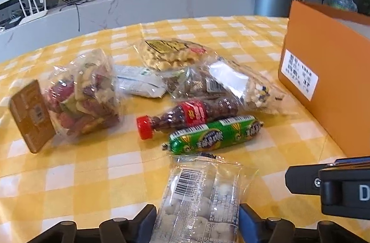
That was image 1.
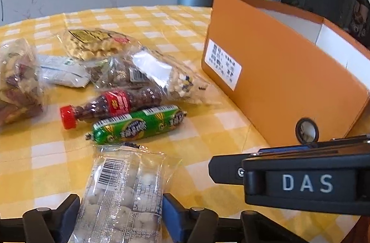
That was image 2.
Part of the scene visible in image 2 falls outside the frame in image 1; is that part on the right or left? Right
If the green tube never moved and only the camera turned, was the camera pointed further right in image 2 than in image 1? Yes
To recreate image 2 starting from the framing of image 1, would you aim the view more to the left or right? Right
